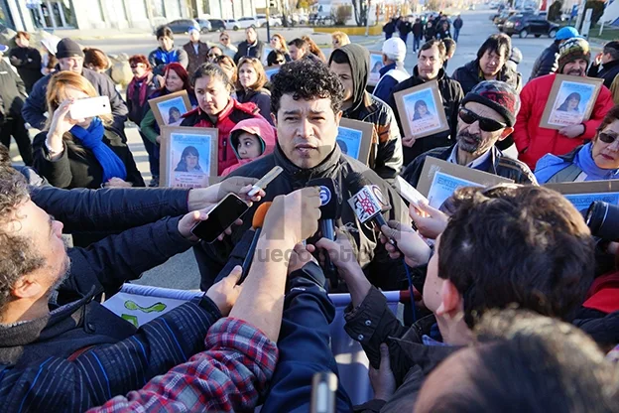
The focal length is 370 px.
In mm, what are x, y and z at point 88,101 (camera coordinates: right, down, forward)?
(-1502, -712, 2484)

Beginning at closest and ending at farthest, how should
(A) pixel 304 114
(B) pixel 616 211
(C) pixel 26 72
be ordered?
(B) pixel 616 211 < (A) pixel 304 114 < (C) pixel 26 72

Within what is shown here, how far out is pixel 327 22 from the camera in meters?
33.9

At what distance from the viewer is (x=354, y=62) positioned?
123 inches

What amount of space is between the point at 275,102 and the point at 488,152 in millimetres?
1362

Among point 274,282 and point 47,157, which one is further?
point 47,157

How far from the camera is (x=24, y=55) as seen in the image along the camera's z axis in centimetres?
751

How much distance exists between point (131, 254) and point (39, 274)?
54cm

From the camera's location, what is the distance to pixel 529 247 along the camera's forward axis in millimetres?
852

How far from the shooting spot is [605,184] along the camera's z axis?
1650mm

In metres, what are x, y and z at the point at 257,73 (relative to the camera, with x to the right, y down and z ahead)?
(-0.65, -1.65, 4.55)

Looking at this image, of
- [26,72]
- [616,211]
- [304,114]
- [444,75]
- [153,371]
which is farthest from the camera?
[26,72]

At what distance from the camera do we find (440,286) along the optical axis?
1051mm

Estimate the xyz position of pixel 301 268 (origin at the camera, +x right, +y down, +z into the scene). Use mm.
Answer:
(-30, 222, 1306)

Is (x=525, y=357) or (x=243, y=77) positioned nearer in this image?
(x=525, y=357)

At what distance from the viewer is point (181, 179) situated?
2.76m

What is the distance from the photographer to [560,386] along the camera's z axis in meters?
0.46

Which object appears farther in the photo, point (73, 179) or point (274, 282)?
point (73, 179)

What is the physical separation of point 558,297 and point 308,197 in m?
0.79

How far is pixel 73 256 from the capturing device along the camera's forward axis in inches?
57.7

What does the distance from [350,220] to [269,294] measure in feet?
3.10

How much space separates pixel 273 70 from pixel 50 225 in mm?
4988

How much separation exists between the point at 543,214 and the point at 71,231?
1.96 m
